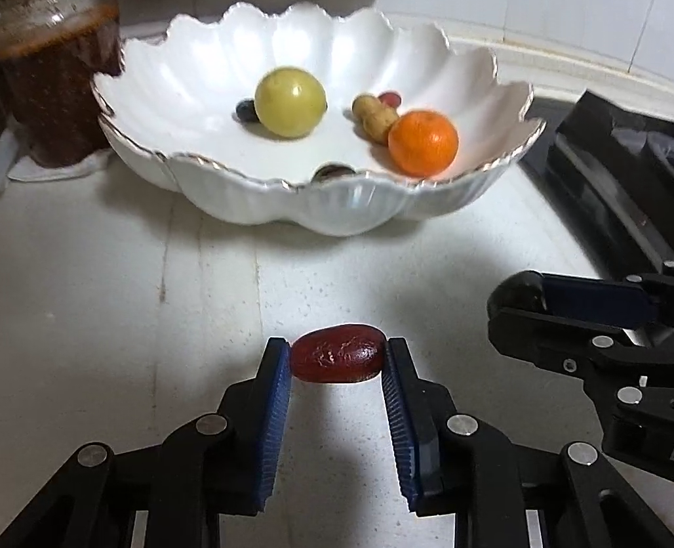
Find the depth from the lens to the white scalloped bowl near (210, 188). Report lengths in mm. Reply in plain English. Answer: In camera coordinates, the white scalloped bowl near (210, 188) has a depth of 153mm.
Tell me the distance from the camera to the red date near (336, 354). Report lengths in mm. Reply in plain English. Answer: The red date near (336, 354) appears at a camera distance of 121mm.
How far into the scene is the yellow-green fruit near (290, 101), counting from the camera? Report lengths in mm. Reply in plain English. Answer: The z-distance from the camera to the yellow-green fruit near (290, 101) is 238mm.
